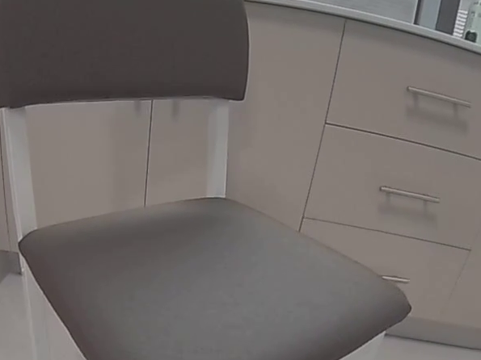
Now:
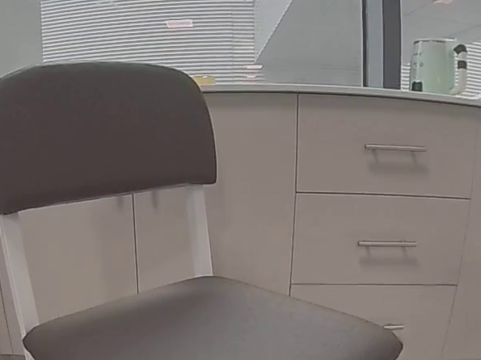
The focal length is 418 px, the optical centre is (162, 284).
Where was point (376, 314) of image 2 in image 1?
[384, 265]
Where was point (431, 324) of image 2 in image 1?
[437, 284]
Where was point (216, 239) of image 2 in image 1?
[234, 158]
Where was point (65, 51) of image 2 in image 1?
out of view
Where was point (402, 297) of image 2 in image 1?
[414, 252]
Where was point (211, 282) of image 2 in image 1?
[222, 204]
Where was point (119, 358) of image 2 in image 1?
[116, 276]
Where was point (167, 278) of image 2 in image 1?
[177, 193]
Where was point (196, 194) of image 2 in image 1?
[220, 108]
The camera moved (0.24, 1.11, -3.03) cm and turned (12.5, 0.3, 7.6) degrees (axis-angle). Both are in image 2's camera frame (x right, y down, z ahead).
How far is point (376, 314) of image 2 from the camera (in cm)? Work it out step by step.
Match in image 1: (384, 265)
Lens distortion: too large to triangulate
Depth ≈ 100.3 cm
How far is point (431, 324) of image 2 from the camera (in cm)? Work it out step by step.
Match in image 1: (437, 284)
Lens distortion: too large to triangulate
Depth ≈ 99.0 cm
